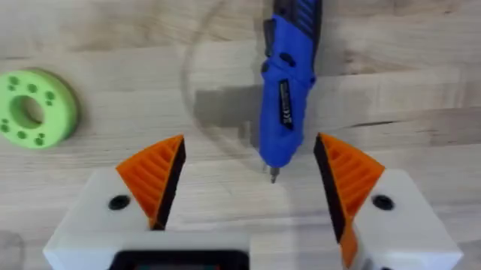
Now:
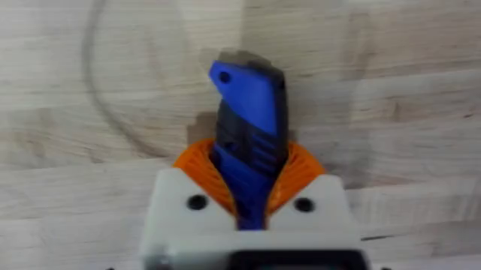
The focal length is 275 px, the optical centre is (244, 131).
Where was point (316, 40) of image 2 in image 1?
out of view
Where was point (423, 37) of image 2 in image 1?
out of view
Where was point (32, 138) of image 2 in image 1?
[143, 22]
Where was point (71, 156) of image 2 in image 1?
[166, 38]
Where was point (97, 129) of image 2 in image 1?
[186, 16]
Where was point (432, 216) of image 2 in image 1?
[429, 102]
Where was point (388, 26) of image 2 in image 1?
out of view
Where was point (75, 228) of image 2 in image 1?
[158, 101]
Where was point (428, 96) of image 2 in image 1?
out of view
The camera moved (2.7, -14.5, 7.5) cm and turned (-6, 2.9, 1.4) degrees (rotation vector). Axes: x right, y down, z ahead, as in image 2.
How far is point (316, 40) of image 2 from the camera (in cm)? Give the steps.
Same point in image 1: out of view, so can't triangulate
Estimated depth: about 17.6 cm
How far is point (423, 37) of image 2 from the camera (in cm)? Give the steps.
Same point in image 1: out of view, so can't triangulate
Estimated depth: about 17.8 cm
